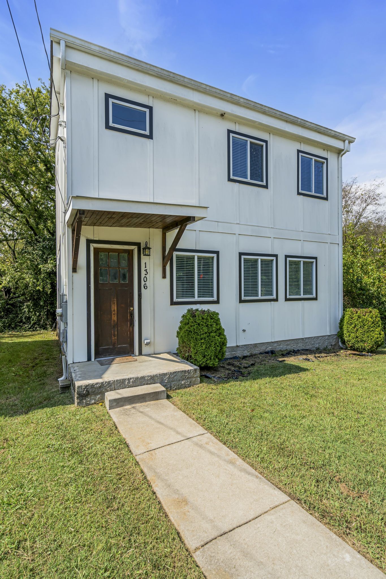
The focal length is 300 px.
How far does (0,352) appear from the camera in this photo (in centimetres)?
823

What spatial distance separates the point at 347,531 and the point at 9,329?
13962 mm

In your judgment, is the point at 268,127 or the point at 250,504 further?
the point at 268,127

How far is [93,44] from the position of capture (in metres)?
5.28

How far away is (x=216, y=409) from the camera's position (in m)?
4.21

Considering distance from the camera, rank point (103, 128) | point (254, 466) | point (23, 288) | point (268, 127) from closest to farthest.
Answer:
1. point (254, 466)
2. point (103, 128)
3. point (268, 127)
4. point (23, 288)

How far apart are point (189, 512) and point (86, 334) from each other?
13.0 ft

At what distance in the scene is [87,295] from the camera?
5.64 meters

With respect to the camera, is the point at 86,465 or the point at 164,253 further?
the point at 164,253

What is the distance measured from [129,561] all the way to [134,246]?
16.7ft

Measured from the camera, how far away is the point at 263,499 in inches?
95.3

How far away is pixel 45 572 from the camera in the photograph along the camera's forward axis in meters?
1.82

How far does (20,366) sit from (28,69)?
5.90 m

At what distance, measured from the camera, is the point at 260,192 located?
7.71m

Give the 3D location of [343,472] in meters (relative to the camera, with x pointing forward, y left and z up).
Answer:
(2.76, -1.39, -1.69)

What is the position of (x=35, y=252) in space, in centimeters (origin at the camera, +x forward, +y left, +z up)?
(1254, 660, 154)

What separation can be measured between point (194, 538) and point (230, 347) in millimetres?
5309

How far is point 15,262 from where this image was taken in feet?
49.4

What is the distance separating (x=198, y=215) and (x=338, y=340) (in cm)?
645

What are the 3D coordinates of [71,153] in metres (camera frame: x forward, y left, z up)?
(5.36, 2.18, 2.44)

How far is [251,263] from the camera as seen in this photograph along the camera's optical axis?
303 inches

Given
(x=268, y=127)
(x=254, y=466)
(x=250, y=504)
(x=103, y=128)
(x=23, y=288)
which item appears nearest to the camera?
(x=250, y=504)
